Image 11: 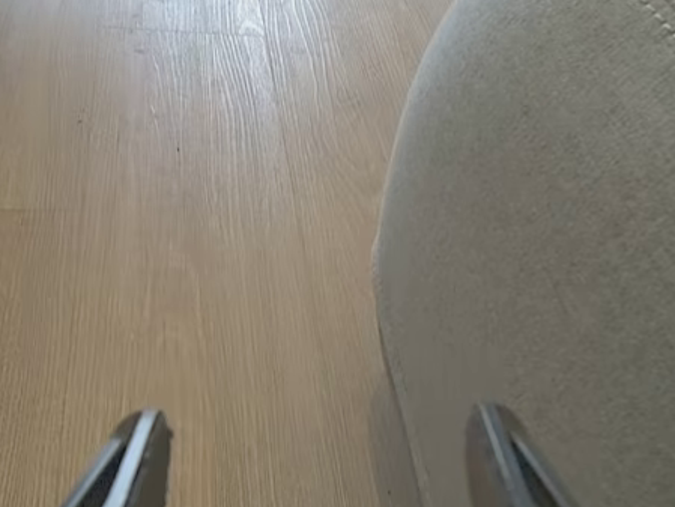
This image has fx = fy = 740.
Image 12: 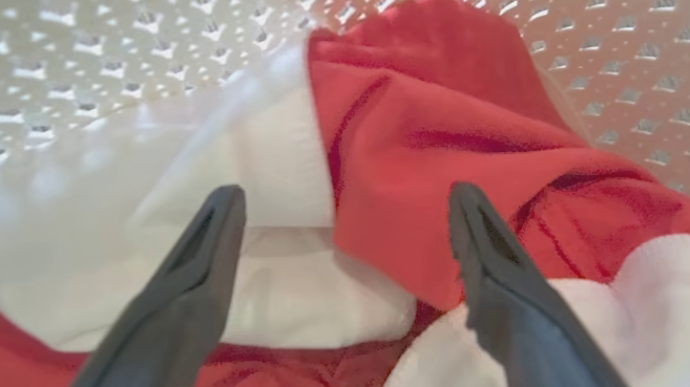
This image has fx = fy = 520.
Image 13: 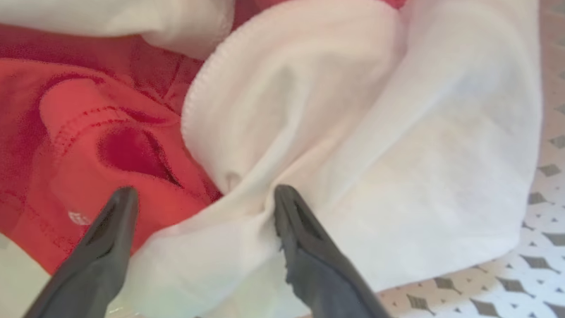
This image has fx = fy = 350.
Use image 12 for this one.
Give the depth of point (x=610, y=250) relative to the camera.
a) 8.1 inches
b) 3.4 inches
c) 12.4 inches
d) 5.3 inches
d
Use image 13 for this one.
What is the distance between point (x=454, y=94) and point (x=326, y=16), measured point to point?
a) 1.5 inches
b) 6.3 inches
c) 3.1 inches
a
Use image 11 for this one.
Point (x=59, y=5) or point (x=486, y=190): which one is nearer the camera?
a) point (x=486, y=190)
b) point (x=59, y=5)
a
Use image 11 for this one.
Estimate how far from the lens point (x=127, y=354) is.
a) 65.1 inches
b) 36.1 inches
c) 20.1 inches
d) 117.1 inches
c
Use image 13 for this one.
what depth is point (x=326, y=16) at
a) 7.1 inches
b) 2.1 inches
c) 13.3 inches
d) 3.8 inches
d
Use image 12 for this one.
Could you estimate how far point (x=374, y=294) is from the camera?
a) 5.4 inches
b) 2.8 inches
a
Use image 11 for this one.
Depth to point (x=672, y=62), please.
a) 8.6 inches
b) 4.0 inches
a
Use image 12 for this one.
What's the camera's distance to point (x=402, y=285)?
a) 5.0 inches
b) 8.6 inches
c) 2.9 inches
a
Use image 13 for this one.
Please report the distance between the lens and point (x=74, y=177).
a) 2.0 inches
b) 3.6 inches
b
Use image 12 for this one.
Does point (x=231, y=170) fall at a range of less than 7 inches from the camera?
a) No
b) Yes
b
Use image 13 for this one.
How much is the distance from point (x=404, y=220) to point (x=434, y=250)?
0.6 inches.
